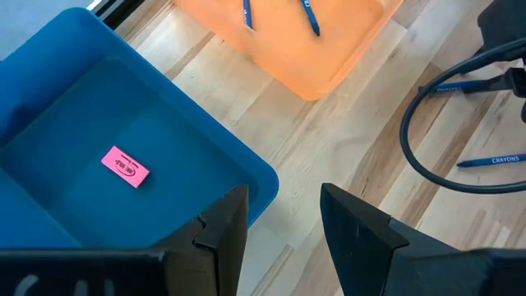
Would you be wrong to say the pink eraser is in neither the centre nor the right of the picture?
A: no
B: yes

A

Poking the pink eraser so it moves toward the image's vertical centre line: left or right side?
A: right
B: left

B

